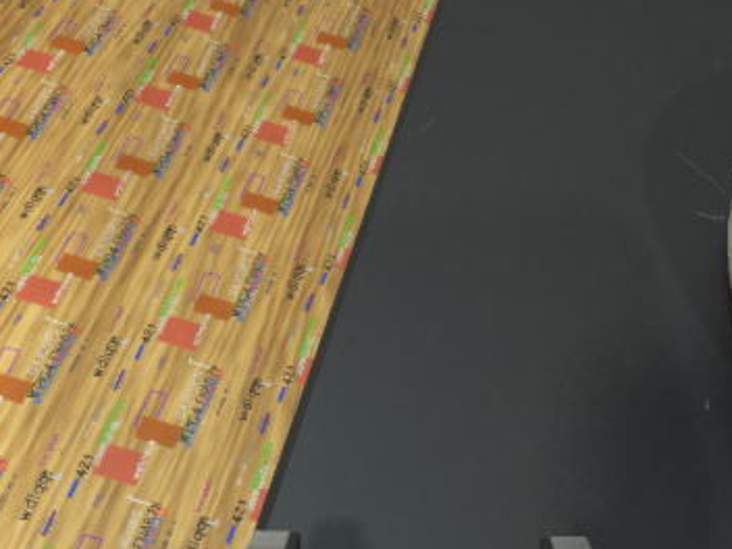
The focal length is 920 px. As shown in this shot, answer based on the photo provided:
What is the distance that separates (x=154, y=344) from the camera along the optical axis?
42.46 inches

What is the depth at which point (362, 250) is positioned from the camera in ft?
0.64

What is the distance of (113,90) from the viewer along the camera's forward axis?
128.4cm

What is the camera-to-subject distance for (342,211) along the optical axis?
122.5cm

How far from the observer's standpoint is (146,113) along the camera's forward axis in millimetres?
1270

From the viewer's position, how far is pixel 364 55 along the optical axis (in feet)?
4.58

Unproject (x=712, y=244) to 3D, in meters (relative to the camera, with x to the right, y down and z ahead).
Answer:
(0.081, -0.007, 0.210)

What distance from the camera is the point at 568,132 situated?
0.732 feet

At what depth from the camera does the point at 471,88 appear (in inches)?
8.92

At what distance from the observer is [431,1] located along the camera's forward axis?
1492 millimetres
